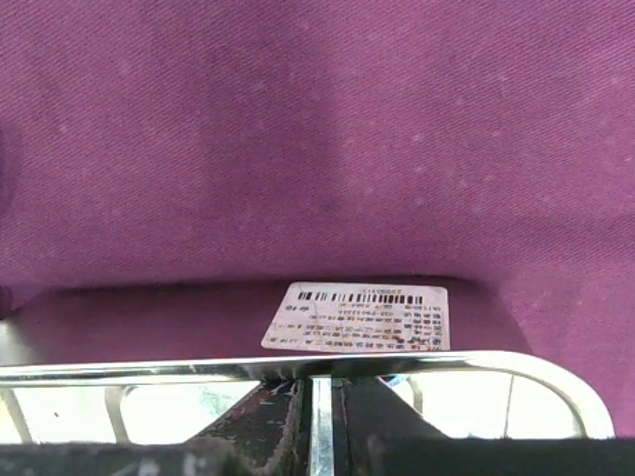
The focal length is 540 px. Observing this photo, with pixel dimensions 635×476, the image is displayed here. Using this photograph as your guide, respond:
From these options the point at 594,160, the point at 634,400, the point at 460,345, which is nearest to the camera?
the point at 460,345

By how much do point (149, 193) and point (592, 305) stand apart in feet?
0.386

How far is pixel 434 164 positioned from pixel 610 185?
44 millimetres

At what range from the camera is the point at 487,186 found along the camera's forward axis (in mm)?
130

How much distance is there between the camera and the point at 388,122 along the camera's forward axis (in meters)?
0.123

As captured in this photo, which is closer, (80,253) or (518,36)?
(518,36)

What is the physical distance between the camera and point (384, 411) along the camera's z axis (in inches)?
3.46

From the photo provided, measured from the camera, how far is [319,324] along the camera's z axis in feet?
0.384

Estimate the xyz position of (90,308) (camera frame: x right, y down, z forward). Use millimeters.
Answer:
(-55, 17, 131)

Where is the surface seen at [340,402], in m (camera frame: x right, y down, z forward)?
(0.004, 0.029, 0.094)

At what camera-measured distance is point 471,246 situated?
134 millimetres

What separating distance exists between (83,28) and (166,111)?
0.023 m

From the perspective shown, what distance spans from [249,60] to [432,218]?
56 mm

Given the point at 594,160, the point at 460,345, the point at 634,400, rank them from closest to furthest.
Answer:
1. the point at 460,345
2. the point at 594,160
3. the point at 634,400

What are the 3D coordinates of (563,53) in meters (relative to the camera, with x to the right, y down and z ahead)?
(0.053, -0.040, 0.115)

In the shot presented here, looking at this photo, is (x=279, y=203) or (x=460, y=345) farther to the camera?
(x=279, y=203)

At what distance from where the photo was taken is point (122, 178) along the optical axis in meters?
0.130

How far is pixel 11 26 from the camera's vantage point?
11.7cm

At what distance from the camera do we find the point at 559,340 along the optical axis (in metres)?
0.146

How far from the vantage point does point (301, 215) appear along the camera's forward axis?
0.133m

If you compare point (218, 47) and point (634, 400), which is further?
point (634, 400)

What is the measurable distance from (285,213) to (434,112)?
0.042m

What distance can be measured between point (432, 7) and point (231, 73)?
4.5cm
